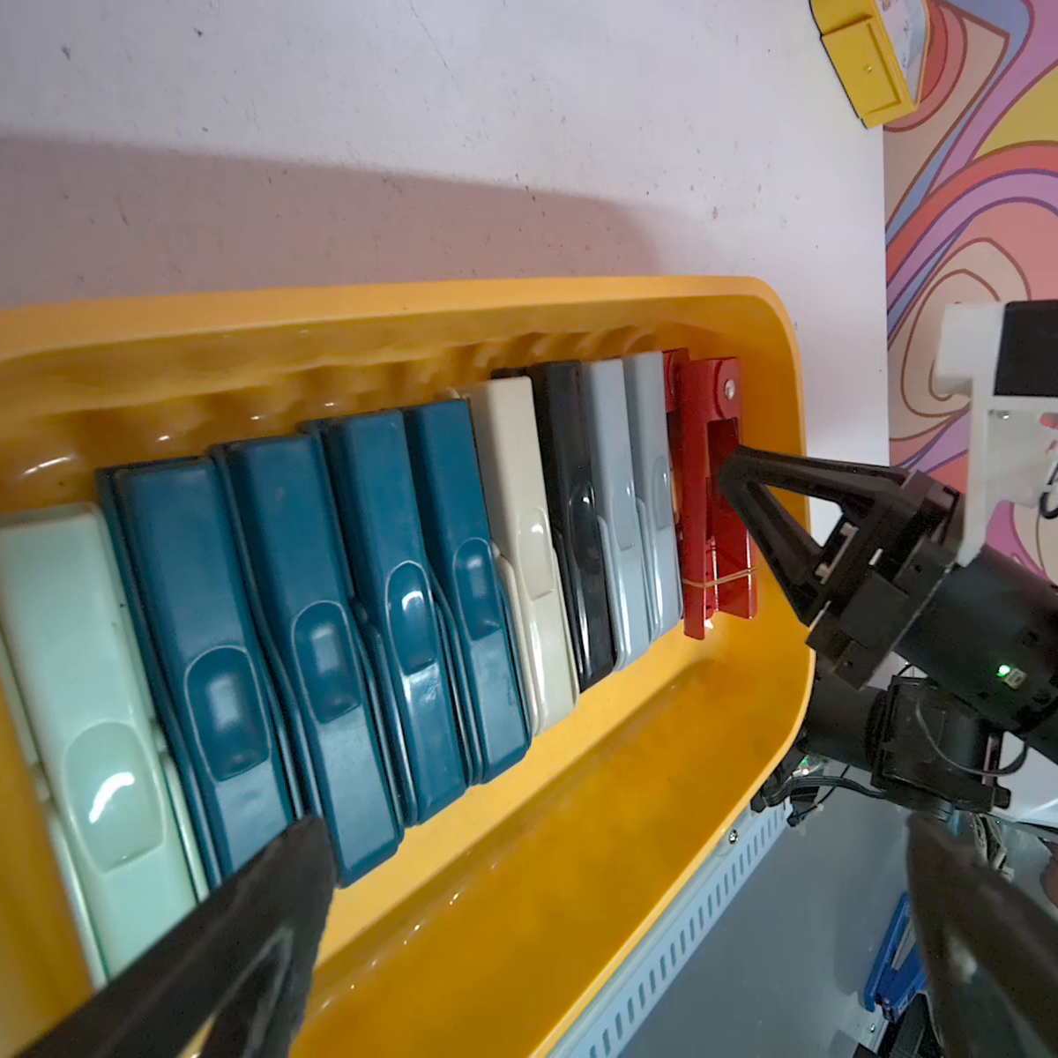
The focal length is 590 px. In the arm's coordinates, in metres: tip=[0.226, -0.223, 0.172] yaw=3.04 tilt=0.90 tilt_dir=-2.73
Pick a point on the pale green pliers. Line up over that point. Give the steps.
Pale green pliers: pixel (80, 695)
Where the gripper would land: (302, 678)
Gap right in the picture: about -0.050 m
Gap up in the picture: about 0.009 m (measured parallel to the ground, though from here the point appears below the landing spot)
Picture right, in the arm's axes = (cos(yaw), sin(yaw)) = (cos(3.04), sin(3.04)) = (-0.995, 0.101)
Picture up, in the arm's axes = (-sin(yaw), cos(yaw)) = (-0.101, -0.995)
Move = gap right * picture right + gap up * picture up = -0.050 * (-0.995, 0.101) + 0.009 * (-0.101, -0.995) = (0.049, -0.014) m
Goal = tip + move = (0.226, -0.223) + (0.049, -0.014) = (0.275, -0.237) m
Distance to move = sqrt(0.049^2 + (-0.014)^2) = 0.051 m
Lined up to begin with (within 0.02 m)? 0.051 >= 0.02, so no
